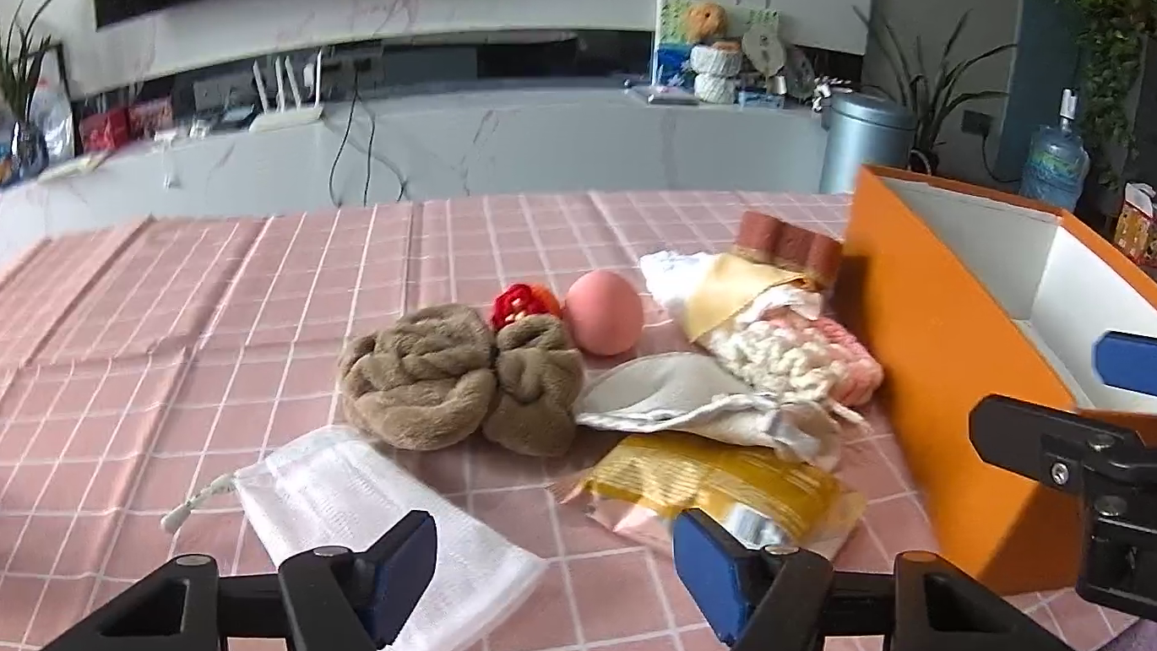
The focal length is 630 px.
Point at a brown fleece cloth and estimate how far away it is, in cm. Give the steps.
Position in the image: (421, 386)
Edges: (341, 372), (582, 385)
Size in the image = √((582 − 341)² + (385 − 372)²) = 241 px
True size ≈ 12.3 cm
Depth = focal length × true size / size in the image = 630 × 12.3 / 241 = 32.2 cm
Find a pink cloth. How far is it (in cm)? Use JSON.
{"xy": [130, 363], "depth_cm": 39.4}
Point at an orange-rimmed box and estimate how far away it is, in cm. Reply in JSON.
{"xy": [975, 291], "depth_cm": 25.4}
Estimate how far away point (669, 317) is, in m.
0.442
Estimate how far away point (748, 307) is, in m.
0.384
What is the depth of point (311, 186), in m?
1.528
